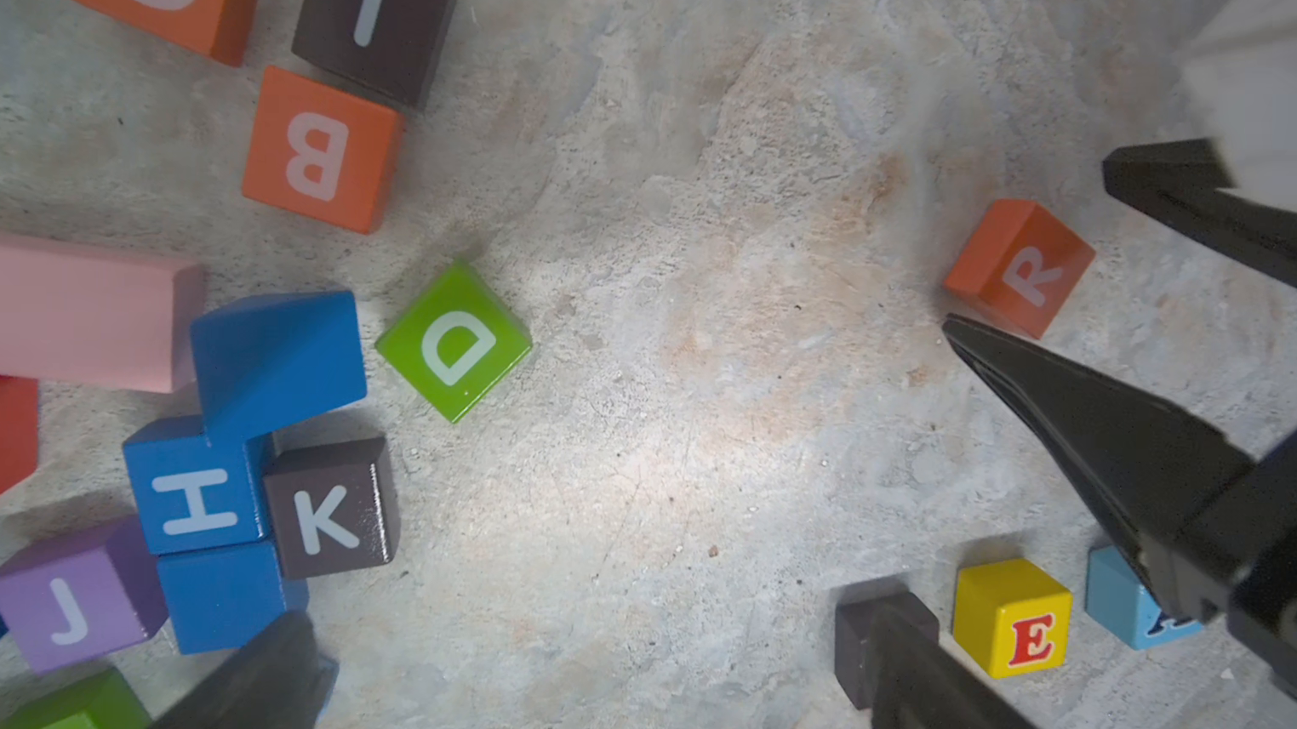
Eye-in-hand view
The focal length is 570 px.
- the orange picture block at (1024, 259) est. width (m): 0.034
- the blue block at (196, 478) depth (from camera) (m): 0.144
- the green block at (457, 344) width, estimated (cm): 3.0
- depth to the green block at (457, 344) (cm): 14.7
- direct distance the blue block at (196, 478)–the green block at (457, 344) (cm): 7.2
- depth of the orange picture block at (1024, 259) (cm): 17.1
